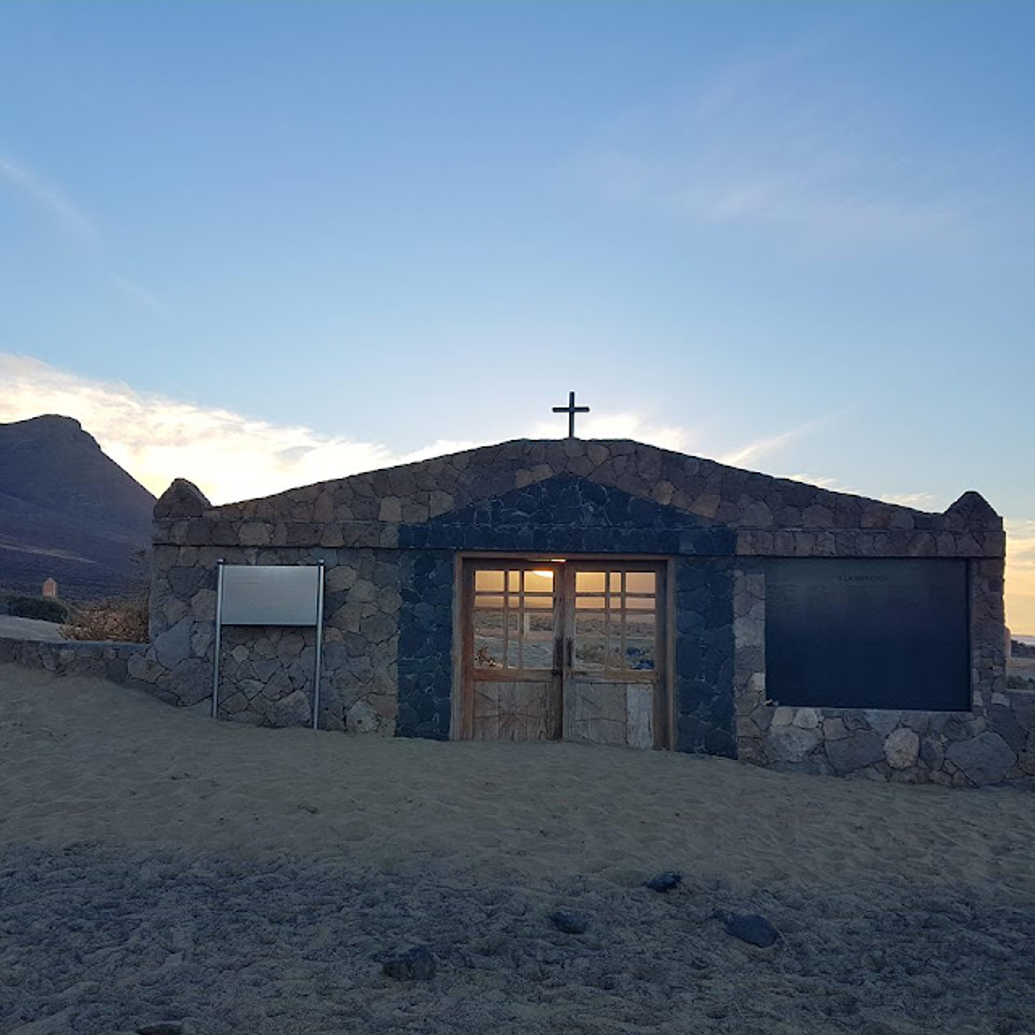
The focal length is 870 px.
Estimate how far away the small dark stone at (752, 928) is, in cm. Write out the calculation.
Edges: (725, 920), (780, 938)
Physical size ≈ 32.0 cm
Size in the image = sqrt((780 - 725)^2 + (938 - 920)^2) = 58 px
Distance = focal length * physical size / size in the image = 870 * 32.0 / 58 = 480.0 cm
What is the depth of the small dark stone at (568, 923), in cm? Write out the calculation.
Edges: (548, 915), (588, 925)
Physical size ≈ 22.0 cm
Size in the image = sqrt((588 - 548)^2 + (925 - 915)^2) = 41 px
Distance = focal length * physical size / size in the image = 870 * 22.0 / 41 = 466.8 cm
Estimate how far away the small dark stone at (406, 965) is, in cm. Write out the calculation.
Edges: (382, 963), (436, 963)
Physical size ≈ 25.2 cm
Size in the image = 436 - 382 = 54 px
Distance = focal length * physical size / size in the image = 870 * 25.2 / 54 = 406.0 cm
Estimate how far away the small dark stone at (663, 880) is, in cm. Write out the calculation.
Edges: (646, 887), (682, 875)
Physical size ≈ 23.7 cm
Size in the image = sqrt((682 - 646)^2 + (887 - 875)^2) = 38 px
Distance = focal length * physical size / size in the image = 870 * 23.7 / 38 = 542.6 cm
